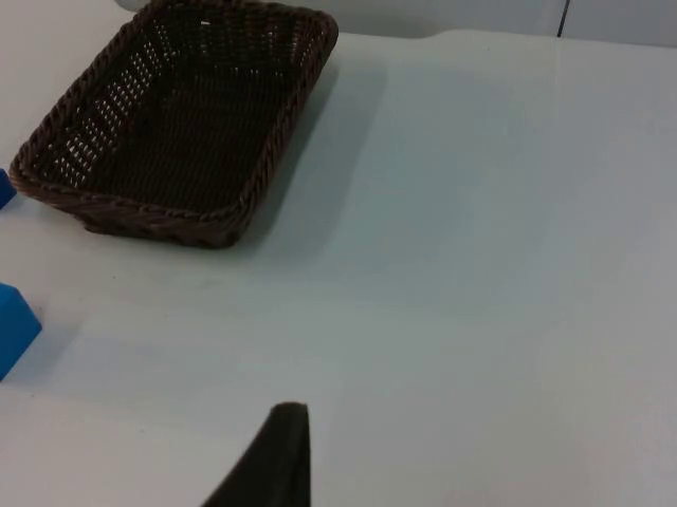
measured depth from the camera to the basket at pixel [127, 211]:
474 millimetres.
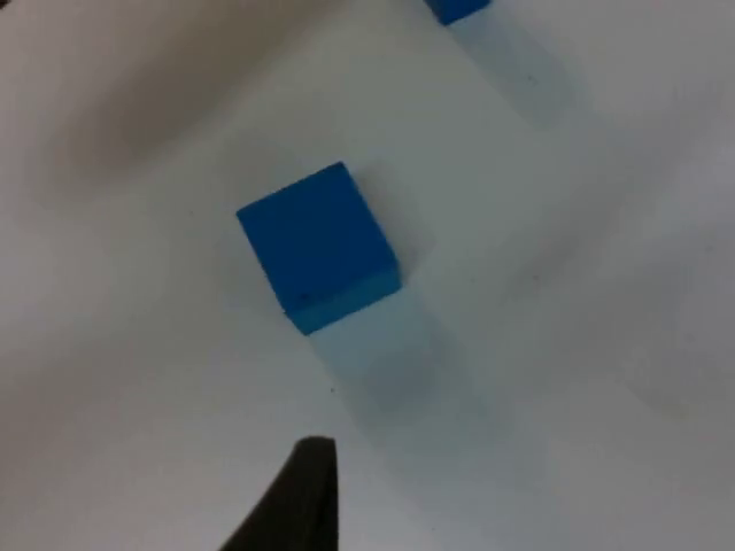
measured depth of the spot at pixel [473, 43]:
348 millimetres.
